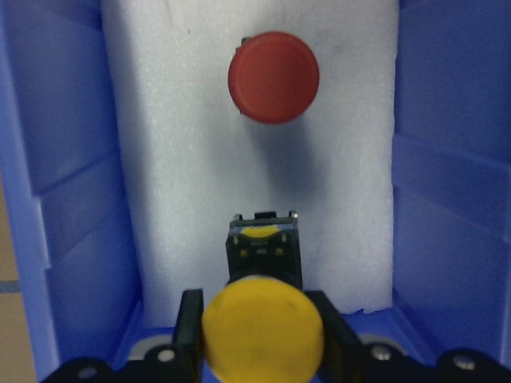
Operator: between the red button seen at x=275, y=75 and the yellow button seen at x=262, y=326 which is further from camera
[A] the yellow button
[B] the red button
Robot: [B] the red button
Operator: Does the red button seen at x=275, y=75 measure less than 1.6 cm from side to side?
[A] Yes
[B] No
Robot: [B] No
